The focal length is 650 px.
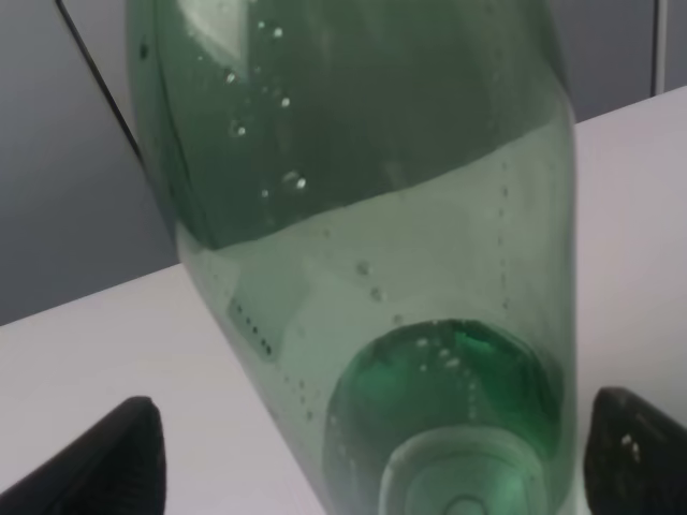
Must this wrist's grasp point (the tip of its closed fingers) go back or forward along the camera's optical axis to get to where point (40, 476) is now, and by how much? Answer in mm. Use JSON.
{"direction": "back", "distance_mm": 31}

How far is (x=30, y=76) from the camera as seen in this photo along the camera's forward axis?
0.40 metres

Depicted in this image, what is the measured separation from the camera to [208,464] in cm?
24.7

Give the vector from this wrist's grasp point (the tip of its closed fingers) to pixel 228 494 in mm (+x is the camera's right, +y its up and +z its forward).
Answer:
(-47, -53, 111)

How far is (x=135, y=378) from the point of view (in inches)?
11.53

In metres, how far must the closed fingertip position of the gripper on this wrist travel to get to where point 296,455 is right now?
0.13

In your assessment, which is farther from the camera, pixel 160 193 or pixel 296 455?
pixel 160 193

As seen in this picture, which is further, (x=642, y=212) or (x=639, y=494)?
(x=642, y=212)

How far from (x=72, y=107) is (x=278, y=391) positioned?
25.8 centimetres

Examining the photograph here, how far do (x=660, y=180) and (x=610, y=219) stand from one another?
0.04 m

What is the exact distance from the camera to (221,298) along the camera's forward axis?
326mm

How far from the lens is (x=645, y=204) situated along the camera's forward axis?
29.9 cm

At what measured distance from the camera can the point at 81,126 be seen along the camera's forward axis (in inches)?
16.78

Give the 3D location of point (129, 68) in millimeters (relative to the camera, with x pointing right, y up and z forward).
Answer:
(-137, 120, 407)

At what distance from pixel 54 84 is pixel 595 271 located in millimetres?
335

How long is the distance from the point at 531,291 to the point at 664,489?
189mm

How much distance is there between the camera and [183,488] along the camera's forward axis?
241 millimetres

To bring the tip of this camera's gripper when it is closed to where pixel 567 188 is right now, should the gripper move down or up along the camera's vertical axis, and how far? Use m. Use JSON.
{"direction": "up", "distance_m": 0.066}

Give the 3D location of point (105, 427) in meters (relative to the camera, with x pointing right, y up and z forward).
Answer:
(-0.040, -0.027, 0.108)

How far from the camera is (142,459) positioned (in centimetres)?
11.2

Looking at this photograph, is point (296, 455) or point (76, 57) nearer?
point (296, 455)

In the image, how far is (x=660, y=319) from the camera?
247mm

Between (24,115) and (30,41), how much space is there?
0.05 m

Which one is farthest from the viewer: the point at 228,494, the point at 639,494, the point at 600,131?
the point at 600,131

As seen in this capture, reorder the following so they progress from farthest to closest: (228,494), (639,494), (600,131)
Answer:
(600,131), (228,494), (639,494)

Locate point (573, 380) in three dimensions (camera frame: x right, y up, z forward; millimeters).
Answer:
(81, -43, 238)

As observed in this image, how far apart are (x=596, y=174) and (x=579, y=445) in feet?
0.51
